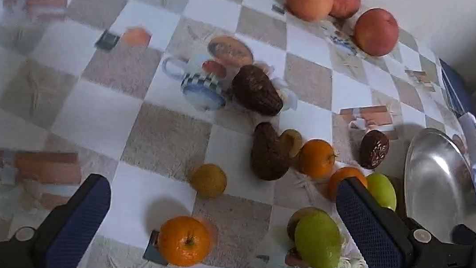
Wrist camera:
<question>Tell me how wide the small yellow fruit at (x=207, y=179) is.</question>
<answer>1.0 in</answer>
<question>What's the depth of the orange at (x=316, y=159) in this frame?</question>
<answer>8.9 in</answer>
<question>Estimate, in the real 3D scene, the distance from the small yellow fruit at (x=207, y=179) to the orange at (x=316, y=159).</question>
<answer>3.9 in</answer>
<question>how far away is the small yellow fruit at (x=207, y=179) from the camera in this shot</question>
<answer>7.7 in</answer>
